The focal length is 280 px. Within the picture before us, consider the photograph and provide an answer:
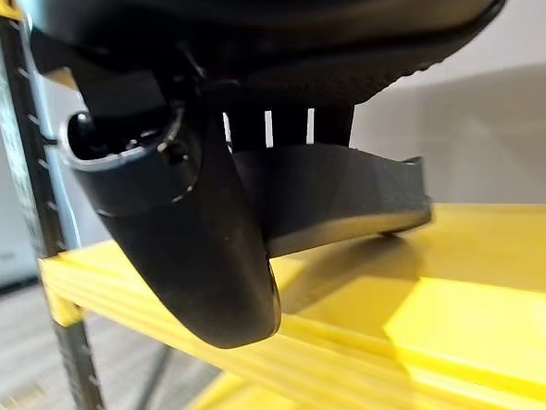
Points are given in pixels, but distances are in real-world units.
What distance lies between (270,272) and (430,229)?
0.163 metres

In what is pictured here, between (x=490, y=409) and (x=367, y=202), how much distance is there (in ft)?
0.250

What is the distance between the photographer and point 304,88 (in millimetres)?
69

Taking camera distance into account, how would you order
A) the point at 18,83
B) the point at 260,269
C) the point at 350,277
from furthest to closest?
the point at 18,83 > the point at 350,277 > the point at 260,269

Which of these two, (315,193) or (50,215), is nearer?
(315,193)

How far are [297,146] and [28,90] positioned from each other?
1.578ft

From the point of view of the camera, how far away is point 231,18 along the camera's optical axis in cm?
5.2

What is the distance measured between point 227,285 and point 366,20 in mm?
69

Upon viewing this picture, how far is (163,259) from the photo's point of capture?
0.070 meters

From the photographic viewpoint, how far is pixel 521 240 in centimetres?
18.4

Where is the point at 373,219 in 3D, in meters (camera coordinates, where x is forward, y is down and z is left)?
(0.123, 0.006, -0.044)

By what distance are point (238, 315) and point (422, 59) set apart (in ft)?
0.269

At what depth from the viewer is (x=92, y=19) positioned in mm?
48

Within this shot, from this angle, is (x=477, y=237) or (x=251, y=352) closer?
(x=251, y=352)

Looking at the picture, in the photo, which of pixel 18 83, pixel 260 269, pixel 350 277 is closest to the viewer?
pixel 260 269

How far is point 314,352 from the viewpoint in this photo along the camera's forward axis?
0.105 metres

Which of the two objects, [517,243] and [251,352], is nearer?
[251,352]

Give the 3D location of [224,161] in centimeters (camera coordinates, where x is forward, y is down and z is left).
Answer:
(6.9, -1.1, 1.2)

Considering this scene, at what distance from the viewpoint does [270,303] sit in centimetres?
9.2

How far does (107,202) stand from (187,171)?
0.066ft

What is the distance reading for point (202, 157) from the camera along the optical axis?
0.063 metres

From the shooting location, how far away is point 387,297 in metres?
0.124

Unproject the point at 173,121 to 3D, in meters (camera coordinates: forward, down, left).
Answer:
(0.059, -0.018, 0.021)
